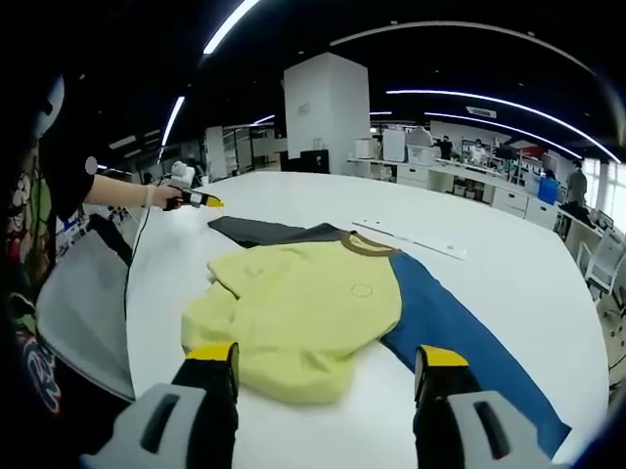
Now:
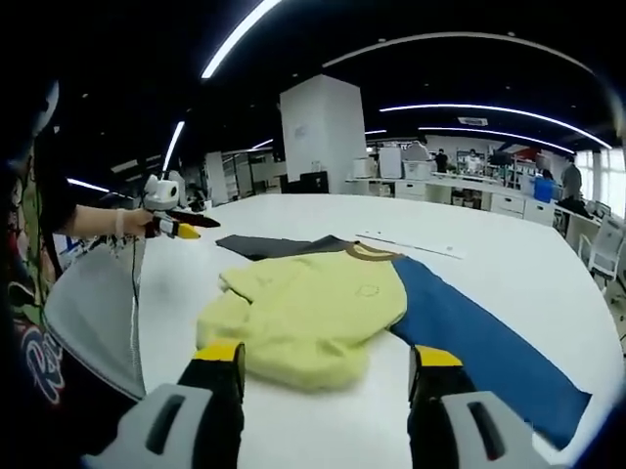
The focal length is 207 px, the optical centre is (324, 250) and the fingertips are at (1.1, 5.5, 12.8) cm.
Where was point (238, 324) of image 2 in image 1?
[223, 325]
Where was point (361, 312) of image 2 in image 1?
[352, 317]
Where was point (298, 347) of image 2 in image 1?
[283, 357]
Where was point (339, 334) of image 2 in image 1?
[328, 343]
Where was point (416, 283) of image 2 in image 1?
[412, 285]
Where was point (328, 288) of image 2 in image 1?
[319, 286]
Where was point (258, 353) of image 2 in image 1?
[242, 361]
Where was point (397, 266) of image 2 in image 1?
[394, 263]
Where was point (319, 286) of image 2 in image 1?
[310, 283]
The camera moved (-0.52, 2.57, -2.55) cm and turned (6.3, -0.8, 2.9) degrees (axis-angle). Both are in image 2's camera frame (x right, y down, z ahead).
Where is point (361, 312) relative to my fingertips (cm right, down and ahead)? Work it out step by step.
Match in image 1: (352, 317)
Lens distortion: small
Without the rotation = (352, 317) rotated by (-6.3, 0.8, -2.9) degrees = (360, 342)
Parallax in y = 342 - 312 = 30 px
Pixels from centre = 342 - 250 = 92 px
Depth = (focal length * move down - pixels from centre * move ahead) / parallax = (207 * 2.57 - 92 * (-2.55)) / 30 = (531.99 - (-234.6)) / 30 = 766.59 / 30 = 25.6 cm
Right of the camera ~ 4.7 cm
Down from the camera ~ 8.0 cm
Offset = (right, down, depth) - fingertips = (4.7, 8.0, 25.6) - (1.1, 5.5, 12.8) = (3.6, 2.5, 12.8) cm
Between the fingers? no
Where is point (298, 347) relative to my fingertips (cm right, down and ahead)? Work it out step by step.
Match in image 1: (283, 357)
Lens distortion: too large to triangulate
Depth by eye ~ 19.3 cm
Right of the camera ~ -2.6 cm
Down from the camera ~ 9.9 cm
Offset = (right, down, depth) - fingertips = (-2.6, 9.9, 19.3) - (1.1, 5.5, 12.8) = (-3.7, 4.4, 6.5) cm
Between the fingers? no
